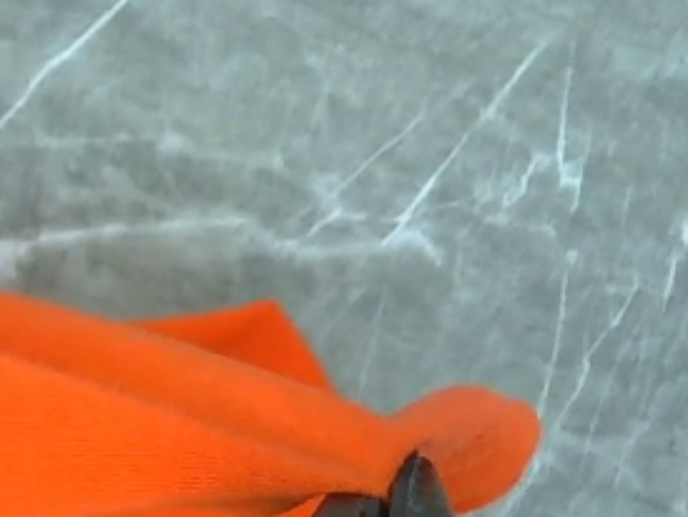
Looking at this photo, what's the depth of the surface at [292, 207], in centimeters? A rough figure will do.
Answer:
About 35 centimeters.
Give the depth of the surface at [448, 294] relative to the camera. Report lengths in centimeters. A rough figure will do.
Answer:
About 37 centimeters.
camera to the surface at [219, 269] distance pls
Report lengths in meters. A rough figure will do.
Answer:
About 0.34 meters.
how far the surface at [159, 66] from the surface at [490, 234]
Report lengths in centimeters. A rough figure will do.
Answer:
About 13 centimeters.
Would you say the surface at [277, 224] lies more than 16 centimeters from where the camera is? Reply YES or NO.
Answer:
YES.
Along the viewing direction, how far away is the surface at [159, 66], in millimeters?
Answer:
About 338 millimeters.
